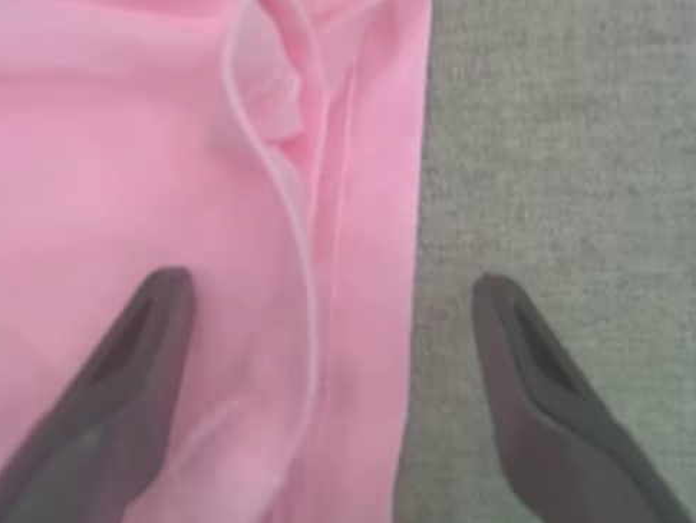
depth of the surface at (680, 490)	10.5 centimeters
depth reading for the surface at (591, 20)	11.9 centimeters
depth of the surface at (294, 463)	10.2 centimeters
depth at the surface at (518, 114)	11.7 centimeters
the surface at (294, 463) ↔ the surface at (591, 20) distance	8.6 centimeters
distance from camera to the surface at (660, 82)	11.6 centimeters
